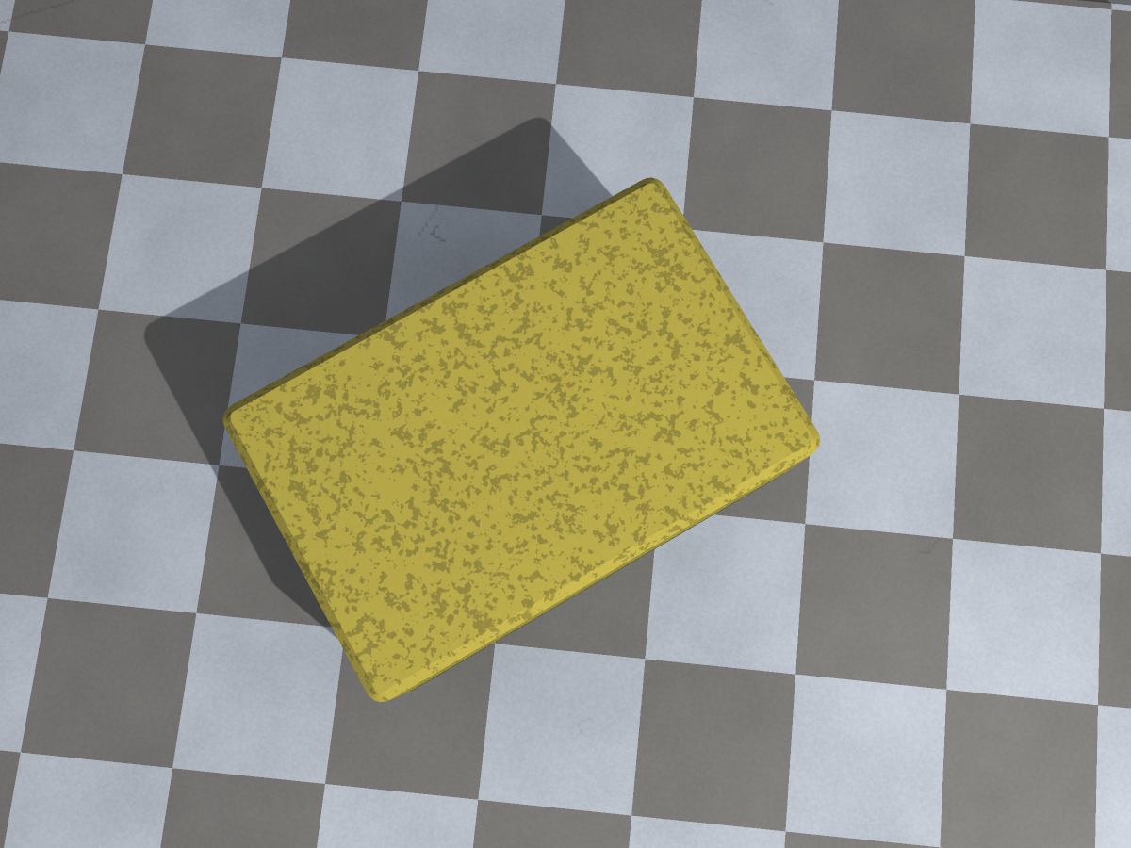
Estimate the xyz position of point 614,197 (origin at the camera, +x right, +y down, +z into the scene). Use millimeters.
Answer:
(10, -48, 245)

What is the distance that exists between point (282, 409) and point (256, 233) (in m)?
0.065

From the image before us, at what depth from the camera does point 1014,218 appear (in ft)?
0.928

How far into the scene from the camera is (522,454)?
0.767 ft

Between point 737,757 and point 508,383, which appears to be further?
point 737,757

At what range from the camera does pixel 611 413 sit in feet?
0.772

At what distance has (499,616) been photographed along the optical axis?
228 millimetres

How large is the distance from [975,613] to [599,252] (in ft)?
0.394

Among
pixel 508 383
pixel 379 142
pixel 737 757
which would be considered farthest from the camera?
pixel 379 142

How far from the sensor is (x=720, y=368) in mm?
237

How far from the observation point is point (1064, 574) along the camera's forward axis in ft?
0.879

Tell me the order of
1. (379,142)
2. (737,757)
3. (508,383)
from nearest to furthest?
(508,383)
(737,757)
(379,142)

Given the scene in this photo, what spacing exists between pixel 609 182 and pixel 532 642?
0.112 meters

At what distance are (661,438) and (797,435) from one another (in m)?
0.028

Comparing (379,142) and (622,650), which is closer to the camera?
(622,650)

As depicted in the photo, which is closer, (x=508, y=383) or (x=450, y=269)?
(x=508, y=383)

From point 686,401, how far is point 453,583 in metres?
0.059

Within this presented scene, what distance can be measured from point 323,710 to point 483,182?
5.12 inches

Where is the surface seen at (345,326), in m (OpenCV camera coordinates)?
(-0.052, -0.023, 0.277)

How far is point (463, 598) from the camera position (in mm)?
229

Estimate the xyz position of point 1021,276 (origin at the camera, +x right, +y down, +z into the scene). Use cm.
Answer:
(11.0, -3.6, 28.0)

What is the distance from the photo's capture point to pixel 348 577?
0.229 meters

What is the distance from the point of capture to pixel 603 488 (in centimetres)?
23.3
